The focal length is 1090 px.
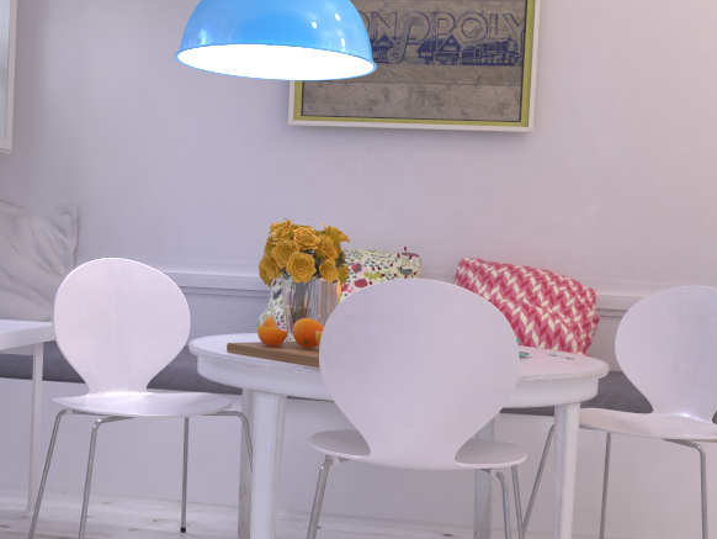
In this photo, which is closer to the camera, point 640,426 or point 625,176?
point 640,426

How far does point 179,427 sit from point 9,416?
2.06ft

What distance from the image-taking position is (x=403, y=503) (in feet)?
12.1

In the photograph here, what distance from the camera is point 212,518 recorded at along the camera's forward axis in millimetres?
3556

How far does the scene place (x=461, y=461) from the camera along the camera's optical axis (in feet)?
8.14

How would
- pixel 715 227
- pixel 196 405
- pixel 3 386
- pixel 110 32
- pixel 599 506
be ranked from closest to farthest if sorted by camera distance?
pixel 196 405 < pixel 599 506 < pixel 3 386 < pixel 715 227 < pixel 110 32

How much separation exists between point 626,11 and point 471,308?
94.4 inches

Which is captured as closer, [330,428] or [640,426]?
[640,426]

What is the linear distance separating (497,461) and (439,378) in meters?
0.26

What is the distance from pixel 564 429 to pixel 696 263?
6.09 ft

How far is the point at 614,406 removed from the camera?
3587 mm

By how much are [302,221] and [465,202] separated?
66cm

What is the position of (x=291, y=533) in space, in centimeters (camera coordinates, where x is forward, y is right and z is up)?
(342, -21, -83)

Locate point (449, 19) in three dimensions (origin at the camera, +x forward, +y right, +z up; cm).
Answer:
(433, 35, 98)

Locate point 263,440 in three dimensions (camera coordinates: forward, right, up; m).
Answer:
(2.59, -0.23, -0.41)

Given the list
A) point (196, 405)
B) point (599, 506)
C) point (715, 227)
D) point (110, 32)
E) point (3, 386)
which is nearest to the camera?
point (196, 405)

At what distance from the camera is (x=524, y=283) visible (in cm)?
407

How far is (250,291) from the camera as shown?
4.49 metres

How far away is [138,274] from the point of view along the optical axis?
3.27m

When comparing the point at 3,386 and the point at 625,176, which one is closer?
the point at 3,386

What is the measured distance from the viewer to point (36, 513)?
9.98 feet

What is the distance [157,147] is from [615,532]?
237cm

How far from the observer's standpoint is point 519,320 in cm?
390
